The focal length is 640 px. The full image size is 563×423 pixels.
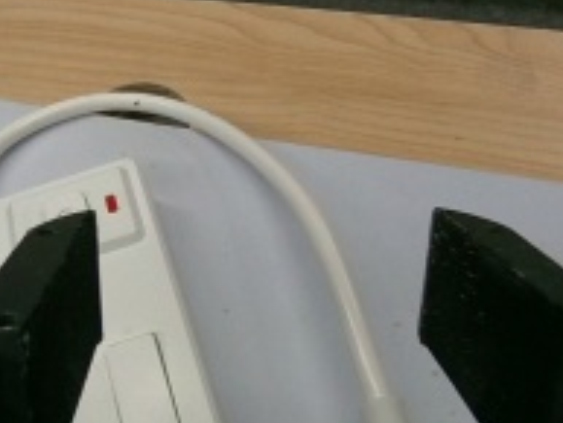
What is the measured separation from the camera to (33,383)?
70 mm

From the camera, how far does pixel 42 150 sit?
0.757 ft

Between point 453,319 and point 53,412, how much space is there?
0.059 metres

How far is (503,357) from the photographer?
8.6cm

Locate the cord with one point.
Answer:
(316, 226)

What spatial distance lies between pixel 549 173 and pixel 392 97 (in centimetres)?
6.7

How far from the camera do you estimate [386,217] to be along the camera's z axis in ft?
0.694

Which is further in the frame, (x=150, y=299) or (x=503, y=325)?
(x=150, y=299)

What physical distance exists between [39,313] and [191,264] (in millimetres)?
131

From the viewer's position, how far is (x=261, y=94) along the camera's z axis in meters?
0.275

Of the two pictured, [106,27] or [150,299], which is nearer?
[150,299]

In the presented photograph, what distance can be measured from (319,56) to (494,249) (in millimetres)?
211

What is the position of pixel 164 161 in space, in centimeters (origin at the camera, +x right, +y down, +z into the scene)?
(-4.3, -1.8, 22.7)

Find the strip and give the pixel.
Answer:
(91, 377)

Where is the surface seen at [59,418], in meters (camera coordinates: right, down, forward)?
(-0.028, 0.027, 0.078)

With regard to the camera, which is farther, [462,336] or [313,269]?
[313,269]

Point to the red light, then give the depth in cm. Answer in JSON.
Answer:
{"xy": [112, 208], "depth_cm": 18.3}

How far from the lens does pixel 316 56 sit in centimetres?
28.7

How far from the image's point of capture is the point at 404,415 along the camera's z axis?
0.502 ft

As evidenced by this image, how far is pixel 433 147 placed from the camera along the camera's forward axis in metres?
0.255
